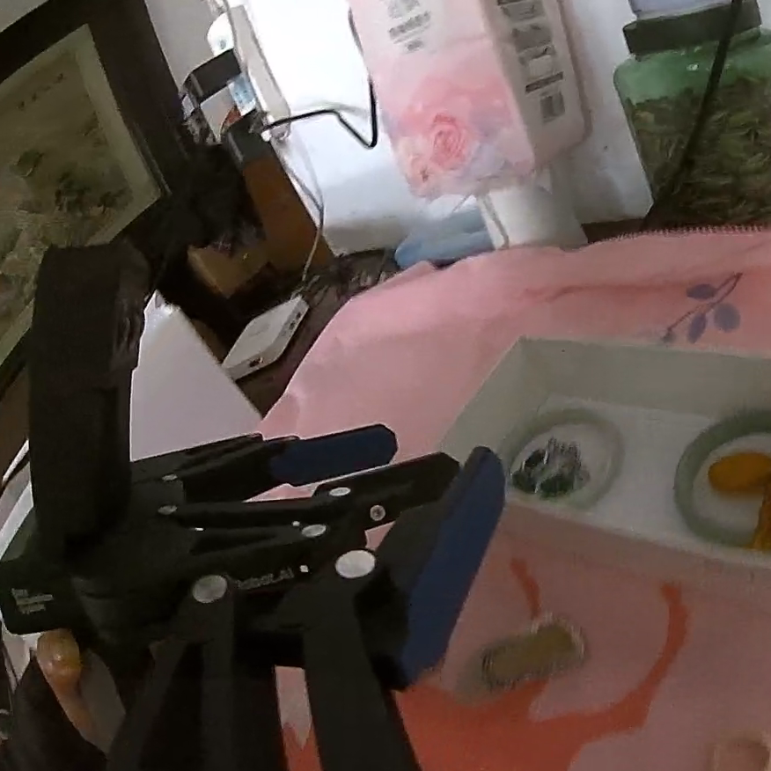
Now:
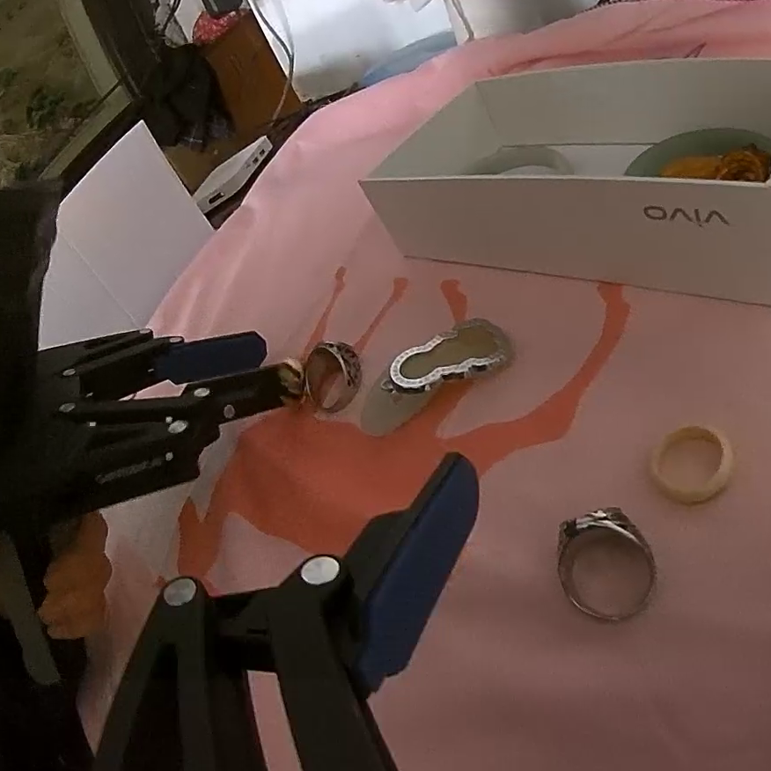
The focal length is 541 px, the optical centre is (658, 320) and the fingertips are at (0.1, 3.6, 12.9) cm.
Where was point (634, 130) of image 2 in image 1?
[680, 401]
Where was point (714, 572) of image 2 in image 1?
out of view
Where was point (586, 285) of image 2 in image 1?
[649, 585]
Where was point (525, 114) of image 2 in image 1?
[572, 373]
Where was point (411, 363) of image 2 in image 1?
[499, 657]
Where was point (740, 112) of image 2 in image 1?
out of view
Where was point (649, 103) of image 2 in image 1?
[697, 383]
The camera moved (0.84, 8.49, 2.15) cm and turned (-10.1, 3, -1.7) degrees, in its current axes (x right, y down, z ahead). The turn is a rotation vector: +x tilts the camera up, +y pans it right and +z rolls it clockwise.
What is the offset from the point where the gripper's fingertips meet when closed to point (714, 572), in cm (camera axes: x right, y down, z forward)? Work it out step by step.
Same point in image 1: out of view, so can't triangulate
Depth ≈ 11.9 cm
Right of the camera ≈ 1.3 cm
Down from the camera ≈ 6.0 cm
From the fingertips = (right, down, depth) − fingertips = (1.3, 6.0, 11.9) − (0.1, 3.6, 12.9) = (1.2, 2.4, -1.0) cm
Would the fingertips close on that exact spot? no
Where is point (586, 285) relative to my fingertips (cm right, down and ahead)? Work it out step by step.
Same point in image 1: (649, 585)
Lens distortion: too large to triangulate
Depth ≈ 19.8 cm
Right of the camera = (x − centre x) × depth ÷ focal length = (586 − 658) × 19.8 ÷ 541 = -2.6 cm
Down from the camera = (y − centre y) × depth ÷ focal length = (285 − 320) × 19.8 ÷ 541 = -1.3 cm
From the fingertips = (right, down, depth) − fingertips = (-2.6, -1.3, 19.8) − (0.1, 3.6, 12.9) = (-2.7, -4.9, 6.9) cm
Would the fingertips close on that exact spot? no
